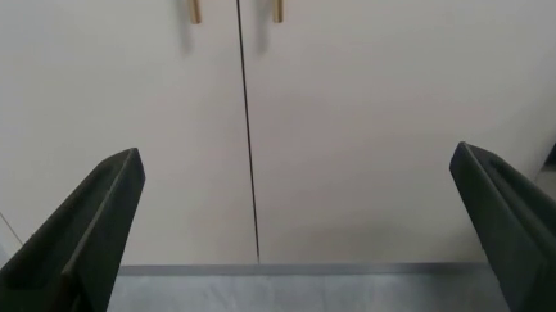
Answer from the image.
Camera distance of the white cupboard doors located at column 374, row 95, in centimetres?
48.9 centimetres

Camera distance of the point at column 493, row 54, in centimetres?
46.2 centimetres

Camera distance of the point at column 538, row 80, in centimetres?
48.4 centimetres

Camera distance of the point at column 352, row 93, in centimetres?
48.7 centimetres

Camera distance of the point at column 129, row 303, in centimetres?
73.3 centimetres

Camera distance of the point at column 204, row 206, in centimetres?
60.0 centimetres

